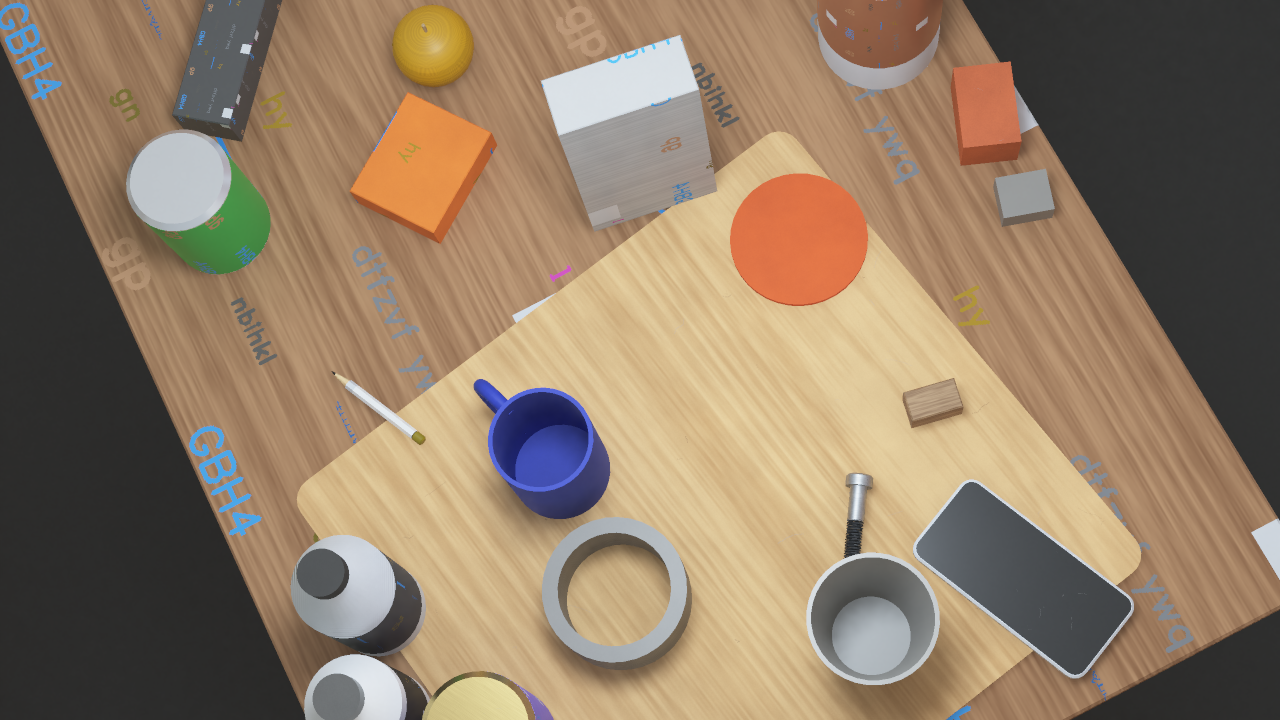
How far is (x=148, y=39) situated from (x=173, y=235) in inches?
8.70

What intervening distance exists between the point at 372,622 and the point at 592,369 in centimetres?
25.8

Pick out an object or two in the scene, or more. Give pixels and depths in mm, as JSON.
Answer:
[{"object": "box", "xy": [423, 167], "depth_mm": 1492}, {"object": "coaster", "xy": [799, 239], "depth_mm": 1473}]

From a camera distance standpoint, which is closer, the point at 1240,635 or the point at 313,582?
the point at 313,582

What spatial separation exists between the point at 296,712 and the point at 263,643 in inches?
3.42

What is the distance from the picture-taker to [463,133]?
58.88 inches

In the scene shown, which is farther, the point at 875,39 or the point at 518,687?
the point at 875,39

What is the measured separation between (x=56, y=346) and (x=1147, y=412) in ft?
4.727

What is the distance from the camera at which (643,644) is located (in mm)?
1367

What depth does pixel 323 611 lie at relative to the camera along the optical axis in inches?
51.20

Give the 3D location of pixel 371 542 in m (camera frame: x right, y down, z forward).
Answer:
(-0.188, 0.128, 1.451)

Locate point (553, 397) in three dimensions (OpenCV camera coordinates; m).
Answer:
(-0.057, 0.025, 1.373)

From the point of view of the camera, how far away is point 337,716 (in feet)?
4.186

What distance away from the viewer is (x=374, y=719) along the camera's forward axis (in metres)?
1.302

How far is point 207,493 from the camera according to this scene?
4.838ft

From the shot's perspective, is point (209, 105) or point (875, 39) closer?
point (875, 39)

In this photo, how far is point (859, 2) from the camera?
136.4 cm

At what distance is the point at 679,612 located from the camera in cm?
137.0
